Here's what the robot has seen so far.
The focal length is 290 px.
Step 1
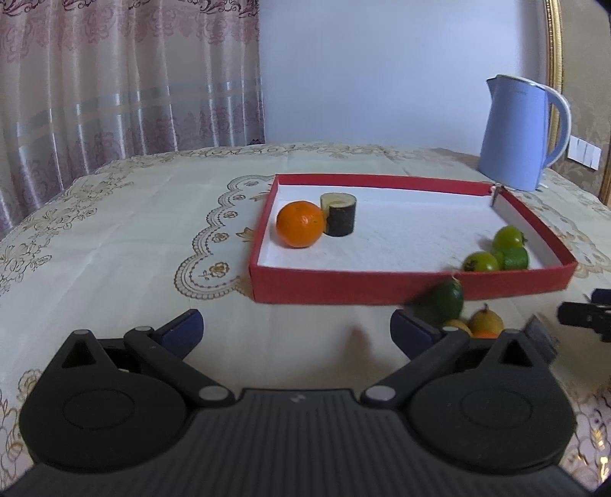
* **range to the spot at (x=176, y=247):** 27.0 centimeters
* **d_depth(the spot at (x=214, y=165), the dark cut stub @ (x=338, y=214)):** 23.6 centimeters
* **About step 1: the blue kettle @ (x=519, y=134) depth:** 40.6 centimeters
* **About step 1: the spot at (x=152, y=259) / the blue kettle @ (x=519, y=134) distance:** 64.3 centimeters
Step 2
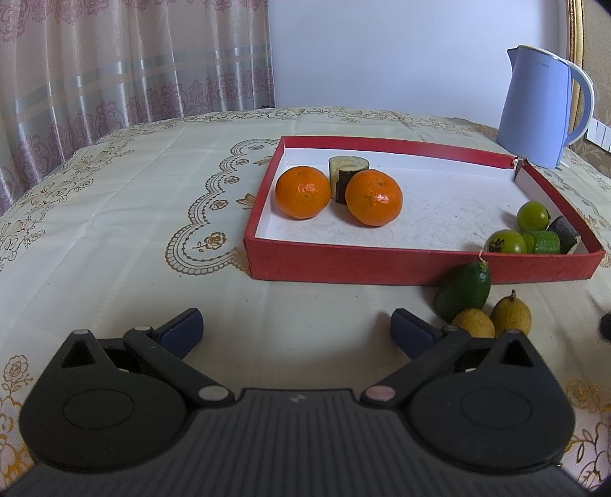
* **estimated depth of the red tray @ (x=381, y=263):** 16.1 centimeters
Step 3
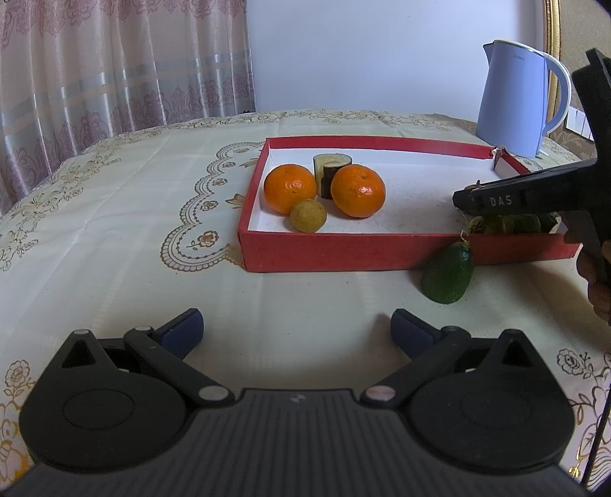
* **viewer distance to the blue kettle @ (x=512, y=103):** 38.2 centimeters
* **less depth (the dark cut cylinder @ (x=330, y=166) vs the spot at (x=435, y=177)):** The dark cut cylinder @ (x=330, y=166)
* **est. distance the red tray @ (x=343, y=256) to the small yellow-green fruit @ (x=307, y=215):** 4.7 centimeters
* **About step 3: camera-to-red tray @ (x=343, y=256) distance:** 17.8 centimeters
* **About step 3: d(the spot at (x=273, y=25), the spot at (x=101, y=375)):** 134.0 centimeters
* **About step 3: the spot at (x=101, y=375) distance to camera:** 5.6 centimeters
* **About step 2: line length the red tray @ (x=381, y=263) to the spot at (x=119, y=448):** 15.3 centimeters
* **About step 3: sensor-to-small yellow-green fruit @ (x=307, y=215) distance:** 20.8 centimeters
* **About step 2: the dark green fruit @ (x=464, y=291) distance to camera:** 14.0 centimeters
